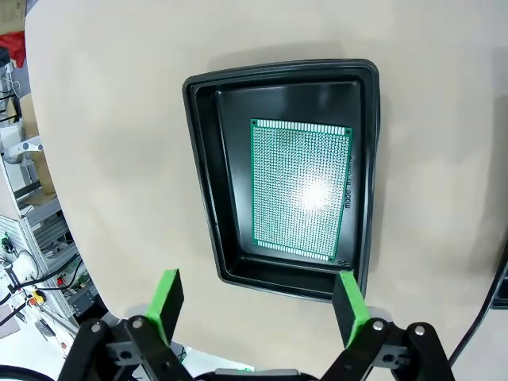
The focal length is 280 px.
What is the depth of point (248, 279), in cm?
25.9
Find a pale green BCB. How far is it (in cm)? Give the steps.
Location: (302, 188)
Edge pixels: (251, 186), (345, 194)
Size in pixels = sqrt((345 - 251)**2 + (194 - 186)**2) = 94 px
True size ~ 8.0 cm
Depth = focal length * true size / size in pixels = 280 * 8.0 / 94 = 23.8 cm
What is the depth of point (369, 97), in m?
0.153
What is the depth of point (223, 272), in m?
0.266
